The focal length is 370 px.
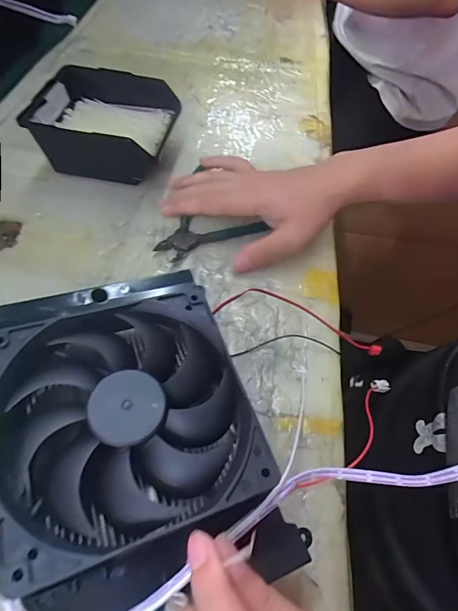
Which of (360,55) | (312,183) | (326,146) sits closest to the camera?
(312,183)

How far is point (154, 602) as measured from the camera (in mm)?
153

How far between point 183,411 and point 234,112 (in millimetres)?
437

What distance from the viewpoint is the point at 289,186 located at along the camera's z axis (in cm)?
33.3

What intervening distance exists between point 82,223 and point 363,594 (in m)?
0.408

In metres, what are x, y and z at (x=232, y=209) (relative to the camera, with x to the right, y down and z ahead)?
(0.003, -0.089, 0.340)

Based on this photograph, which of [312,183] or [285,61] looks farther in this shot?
[285,61]

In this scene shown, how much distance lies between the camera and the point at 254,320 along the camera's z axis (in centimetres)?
31.7

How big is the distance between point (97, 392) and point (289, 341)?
0.549 feet

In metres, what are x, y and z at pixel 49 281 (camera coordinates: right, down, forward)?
(-0.155, -0.020, 0.319)

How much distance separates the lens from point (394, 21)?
67.1 cm

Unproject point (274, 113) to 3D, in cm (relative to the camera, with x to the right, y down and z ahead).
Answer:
(6.1, -25.7, 49.6)

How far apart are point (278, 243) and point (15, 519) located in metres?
0.267

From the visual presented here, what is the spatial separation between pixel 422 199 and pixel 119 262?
301 mm

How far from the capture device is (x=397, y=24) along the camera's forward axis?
0.673 m

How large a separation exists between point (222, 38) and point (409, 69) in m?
0.404

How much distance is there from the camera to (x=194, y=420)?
194mm

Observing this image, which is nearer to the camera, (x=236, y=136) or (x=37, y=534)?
(x=37, y=534)

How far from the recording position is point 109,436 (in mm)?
173

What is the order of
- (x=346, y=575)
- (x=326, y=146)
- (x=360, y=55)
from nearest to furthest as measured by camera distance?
(x=346, y=575) < (x=326, y=146) < (x=360, y=55)

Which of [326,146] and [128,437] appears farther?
[326,146]

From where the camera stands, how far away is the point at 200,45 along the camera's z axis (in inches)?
23.57

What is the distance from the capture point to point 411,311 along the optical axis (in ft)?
3.602
